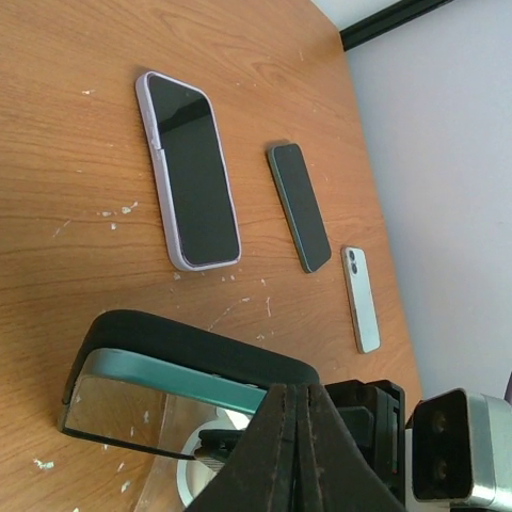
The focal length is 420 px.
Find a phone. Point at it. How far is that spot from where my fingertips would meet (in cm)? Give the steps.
Where the fingertips would meet: at (295, 410), depth ≈ 9.5 cm
Phone: at (178, 116), depth ≈ 32.6 cm
Forward = object depth − fingertip depth = 32.6 − 9.5 = 23.1 cm
Right of the fingertips ≈ -8.8 cm
Down from the fingertips ≈ -14.5 cm
Straight-line distance = √(forward² + right² + down²) = √(23.1² + (-8.8)² + (-14.5)²) = 28.7 cm
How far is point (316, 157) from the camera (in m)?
0.570
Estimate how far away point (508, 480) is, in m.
0.154
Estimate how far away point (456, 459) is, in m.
0.163
